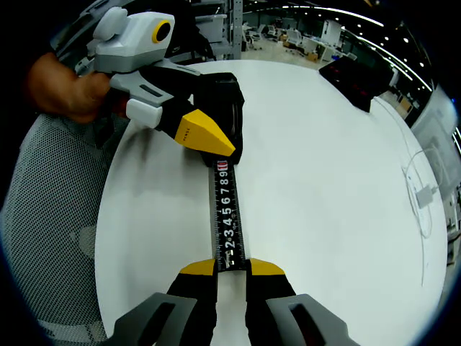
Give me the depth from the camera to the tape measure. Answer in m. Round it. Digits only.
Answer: 0.11
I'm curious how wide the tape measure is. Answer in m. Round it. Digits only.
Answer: 0.02
